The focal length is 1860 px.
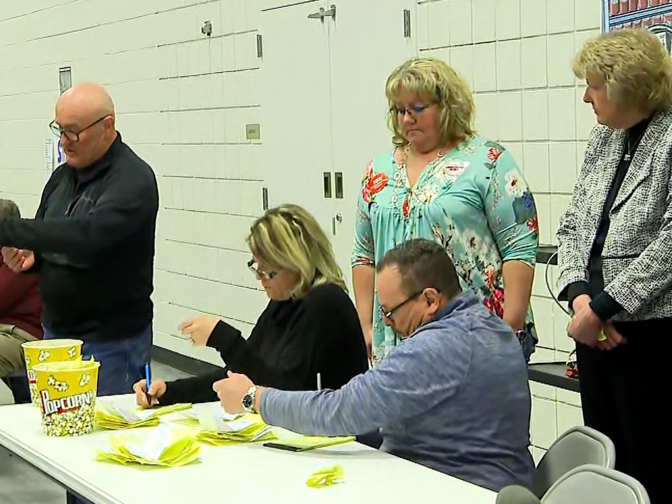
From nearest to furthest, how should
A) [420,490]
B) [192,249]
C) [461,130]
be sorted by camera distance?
[420,490]
[461,130]
[192,249]

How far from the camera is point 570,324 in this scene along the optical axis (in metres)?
5.18

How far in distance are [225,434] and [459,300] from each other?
68cm

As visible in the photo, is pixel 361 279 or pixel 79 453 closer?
pixel 79 453

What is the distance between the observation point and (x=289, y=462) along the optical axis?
4.08 m

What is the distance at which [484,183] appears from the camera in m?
5.25

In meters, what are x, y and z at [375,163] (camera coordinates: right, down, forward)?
(0.12, -0.27, 5.67)

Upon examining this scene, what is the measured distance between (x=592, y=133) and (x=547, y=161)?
190 centimetres

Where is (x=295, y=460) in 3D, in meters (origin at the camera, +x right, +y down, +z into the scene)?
(-0.09, 0.46, 4.10)

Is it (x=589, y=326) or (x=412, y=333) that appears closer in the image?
(x=412, y=333)

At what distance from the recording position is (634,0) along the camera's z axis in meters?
6.49

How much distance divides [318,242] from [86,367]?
95cm

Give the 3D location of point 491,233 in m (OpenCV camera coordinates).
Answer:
(0.45, -0.05, 5.35)

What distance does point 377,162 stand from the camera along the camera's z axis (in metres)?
5.66

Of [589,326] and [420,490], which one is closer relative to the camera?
[420,490]

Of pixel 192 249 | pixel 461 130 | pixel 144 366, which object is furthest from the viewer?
pixel 192 249

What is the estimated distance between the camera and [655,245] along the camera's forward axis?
495cm

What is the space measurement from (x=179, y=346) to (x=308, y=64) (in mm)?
3181

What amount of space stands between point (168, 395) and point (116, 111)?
27.8 ft

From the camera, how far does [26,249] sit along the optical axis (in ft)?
20.8

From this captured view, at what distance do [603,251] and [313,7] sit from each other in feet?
15.9

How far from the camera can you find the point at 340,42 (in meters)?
9.41

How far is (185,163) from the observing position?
12.3 meters
